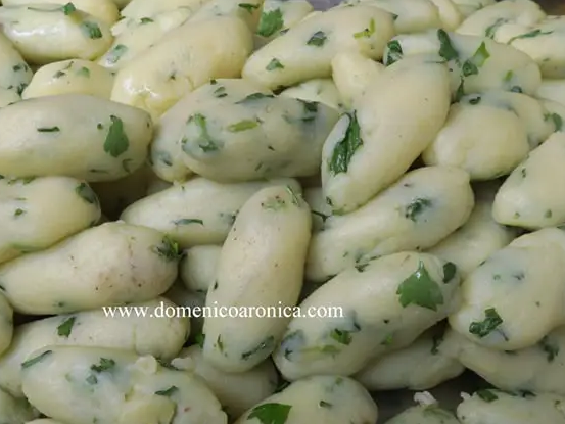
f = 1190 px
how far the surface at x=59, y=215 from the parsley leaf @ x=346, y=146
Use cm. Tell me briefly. The distance is about 10.9 cm.
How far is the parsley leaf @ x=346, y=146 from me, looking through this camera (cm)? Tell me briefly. Maybe 44.2 cm.
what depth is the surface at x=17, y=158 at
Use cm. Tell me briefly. Its depth is about 43.8 cm.
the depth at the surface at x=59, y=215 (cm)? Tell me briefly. 43.7 cm, roughly.
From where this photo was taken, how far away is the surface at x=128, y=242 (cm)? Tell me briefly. Its depth is about 43.7 cm.
